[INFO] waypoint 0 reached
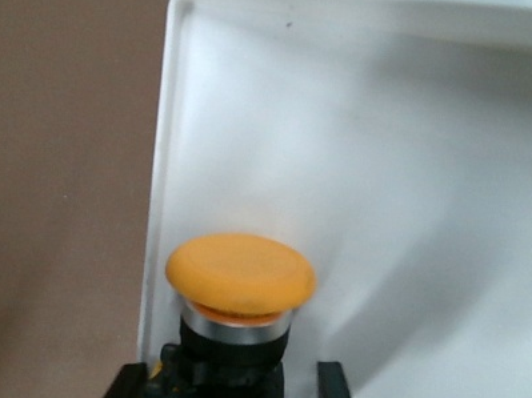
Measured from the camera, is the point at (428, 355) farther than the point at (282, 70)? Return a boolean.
True

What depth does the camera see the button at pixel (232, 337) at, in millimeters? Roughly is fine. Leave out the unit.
126

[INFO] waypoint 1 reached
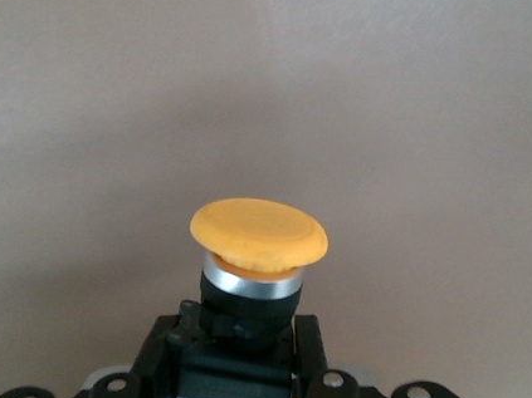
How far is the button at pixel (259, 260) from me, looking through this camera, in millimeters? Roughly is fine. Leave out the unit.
128

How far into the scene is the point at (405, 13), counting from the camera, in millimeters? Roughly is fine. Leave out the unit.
354

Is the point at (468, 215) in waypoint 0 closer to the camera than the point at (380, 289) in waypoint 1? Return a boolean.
True

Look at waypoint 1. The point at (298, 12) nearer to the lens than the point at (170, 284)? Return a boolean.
True

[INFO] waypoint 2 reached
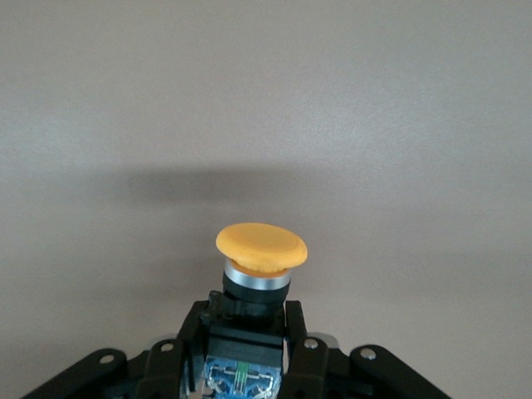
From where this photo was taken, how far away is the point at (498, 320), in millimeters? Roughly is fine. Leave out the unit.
262

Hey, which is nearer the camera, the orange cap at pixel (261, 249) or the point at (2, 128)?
orange cap at pixel (261, 249)

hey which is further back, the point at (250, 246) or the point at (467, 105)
point at (467, 105)

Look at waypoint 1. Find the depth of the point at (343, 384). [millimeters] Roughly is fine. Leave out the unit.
117

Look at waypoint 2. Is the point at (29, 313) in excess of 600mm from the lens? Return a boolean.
False

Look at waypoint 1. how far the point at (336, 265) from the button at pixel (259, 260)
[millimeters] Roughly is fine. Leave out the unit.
300

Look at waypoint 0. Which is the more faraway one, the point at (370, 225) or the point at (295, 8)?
point at (370, 225)

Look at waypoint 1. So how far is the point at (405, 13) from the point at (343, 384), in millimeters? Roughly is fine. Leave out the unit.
311

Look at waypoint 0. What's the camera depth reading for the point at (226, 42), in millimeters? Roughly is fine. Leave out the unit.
131

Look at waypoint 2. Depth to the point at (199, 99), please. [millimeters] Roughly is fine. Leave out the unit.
254

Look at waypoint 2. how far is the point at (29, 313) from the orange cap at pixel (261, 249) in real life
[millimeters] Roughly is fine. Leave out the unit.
275

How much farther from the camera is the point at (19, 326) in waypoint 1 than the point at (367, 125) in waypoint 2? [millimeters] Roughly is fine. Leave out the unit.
205

